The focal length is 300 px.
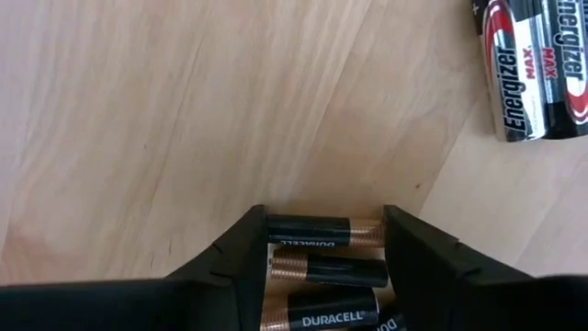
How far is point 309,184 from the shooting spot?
10.6 centimetres

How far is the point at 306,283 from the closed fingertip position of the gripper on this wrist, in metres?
0.025

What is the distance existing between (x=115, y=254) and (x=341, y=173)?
0.090m

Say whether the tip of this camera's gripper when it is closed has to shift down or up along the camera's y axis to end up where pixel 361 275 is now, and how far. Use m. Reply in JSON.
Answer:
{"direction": "down", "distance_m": 0.018}

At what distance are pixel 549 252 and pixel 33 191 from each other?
0.637 ft

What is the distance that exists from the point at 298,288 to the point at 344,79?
0.249 feet

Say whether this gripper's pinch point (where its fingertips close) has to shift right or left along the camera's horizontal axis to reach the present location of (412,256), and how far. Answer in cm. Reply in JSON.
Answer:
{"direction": "right", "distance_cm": 2.0}

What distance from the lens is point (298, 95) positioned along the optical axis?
9.9 centimetres

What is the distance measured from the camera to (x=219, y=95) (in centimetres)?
9.9

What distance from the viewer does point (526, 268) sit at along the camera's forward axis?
0.382 feet

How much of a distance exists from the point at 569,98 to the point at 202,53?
0.113m

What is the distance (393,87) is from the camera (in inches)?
3.90

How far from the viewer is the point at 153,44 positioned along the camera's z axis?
0.310ft

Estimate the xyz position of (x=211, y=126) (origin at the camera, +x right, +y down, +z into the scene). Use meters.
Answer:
(-0.028, -0.014, 0.101)

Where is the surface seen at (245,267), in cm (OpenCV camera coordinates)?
(-1.1, 2.3, 7.0)

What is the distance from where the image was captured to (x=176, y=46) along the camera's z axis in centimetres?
9.5

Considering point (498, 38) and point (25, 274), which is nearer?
point (498, 38)

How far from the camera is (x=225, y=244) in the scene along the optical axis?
75mm

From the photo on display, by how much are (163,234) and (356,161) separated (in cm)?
7.5

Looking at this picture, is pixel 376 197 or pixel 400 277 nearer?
pixel 400 277

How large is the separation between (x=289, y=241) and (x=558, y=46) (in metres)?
0.099

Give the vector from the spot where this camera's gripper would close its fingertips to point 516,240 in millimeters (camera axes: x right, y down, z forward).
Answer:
(75, 9, 4)

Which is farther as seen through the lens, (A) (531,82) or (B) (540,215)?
(B) (540,215)

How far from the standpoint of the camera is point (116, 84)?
0.319ft

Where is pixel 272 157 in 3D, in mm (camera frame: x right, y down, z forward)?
(-8, -3, 104)
